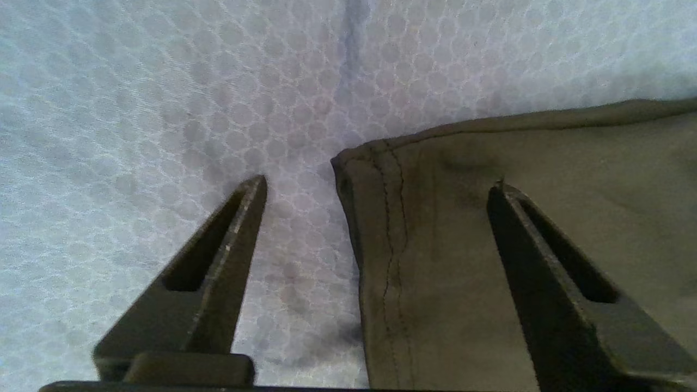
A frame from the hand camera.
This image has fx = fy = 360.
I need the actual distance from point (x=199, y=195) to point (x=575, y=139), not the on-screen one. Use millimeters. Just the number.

140

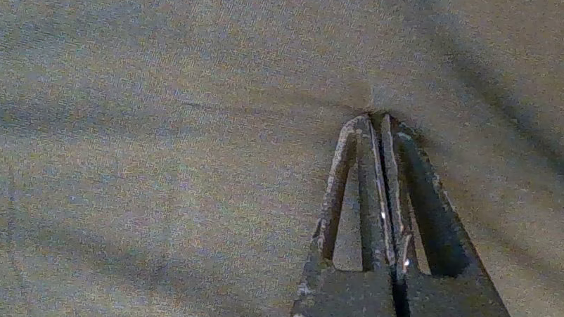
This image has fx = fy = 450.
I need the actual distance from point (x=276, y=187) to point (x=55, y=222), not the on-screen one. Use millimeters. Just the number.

72

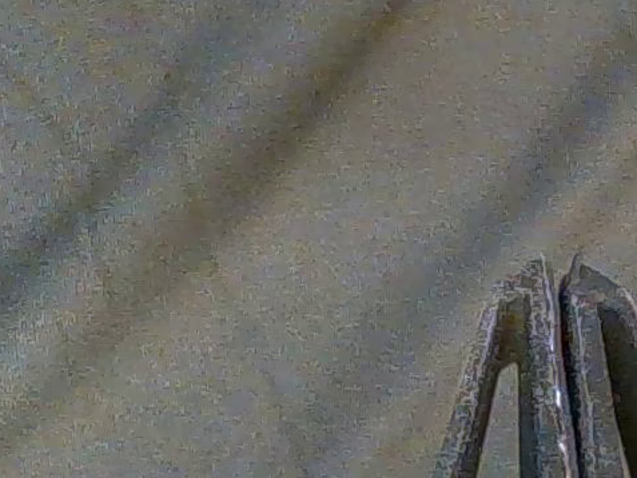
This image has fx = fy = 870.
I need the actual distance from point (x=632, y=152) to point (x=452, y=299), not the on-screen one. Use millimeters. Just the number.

45

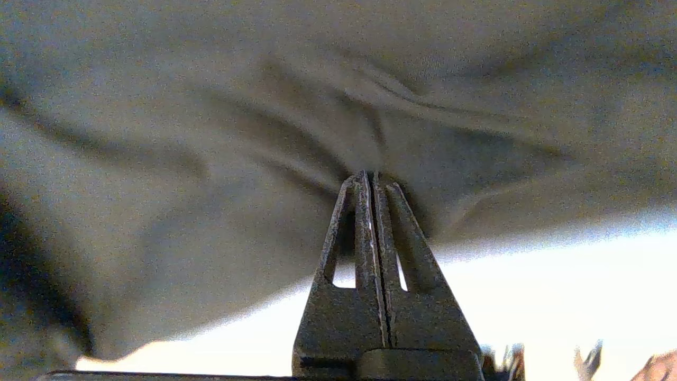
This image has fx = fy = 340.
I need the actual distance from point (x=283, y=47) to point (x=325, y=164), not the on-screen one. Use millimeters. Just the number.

45

